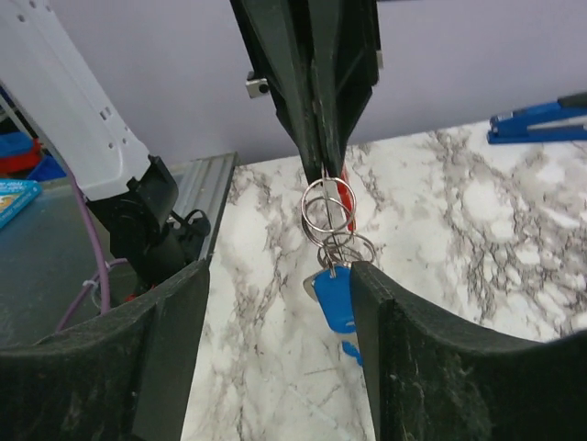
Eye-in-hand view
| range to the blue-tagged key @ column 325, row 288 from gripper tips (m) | 0.032 |
